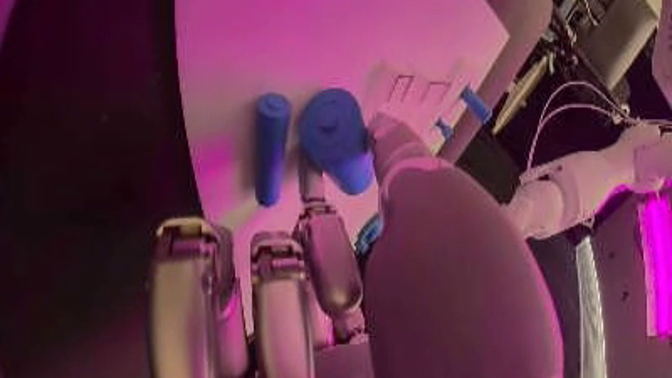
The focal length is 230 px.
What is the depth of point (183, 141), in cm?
7.2
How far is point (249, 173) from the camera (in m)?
0.109
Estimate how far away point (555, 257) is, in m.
2.118
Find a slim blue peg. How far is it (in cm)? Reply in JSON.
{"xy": [271, 145], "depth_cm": 8.9}
